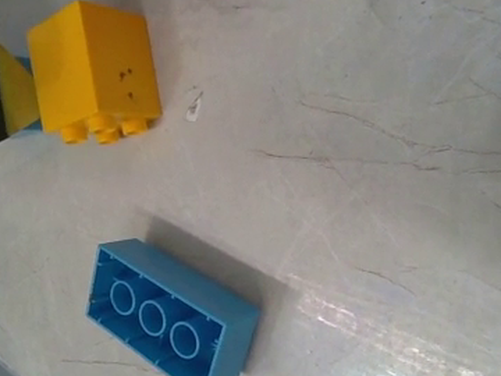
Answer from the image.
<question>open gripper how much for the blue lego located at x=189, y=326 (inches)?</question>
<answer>1.4 in.</answer>
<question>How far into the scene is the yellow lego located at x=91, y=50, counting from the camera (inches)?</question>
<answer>7.3 in.</answer>
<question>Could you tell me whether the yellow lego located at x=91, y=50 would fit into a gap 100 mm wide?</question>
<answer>Yes.</answer>
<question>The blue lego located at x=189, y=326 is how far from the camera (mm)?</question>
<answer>185 mm.</answer>
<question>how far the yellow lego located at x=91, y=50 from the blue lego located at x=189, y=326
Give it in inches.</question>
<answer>3.9 in.</answer>
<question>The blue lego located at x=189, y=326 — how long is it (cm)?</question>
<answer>6.7 cm.</answer>
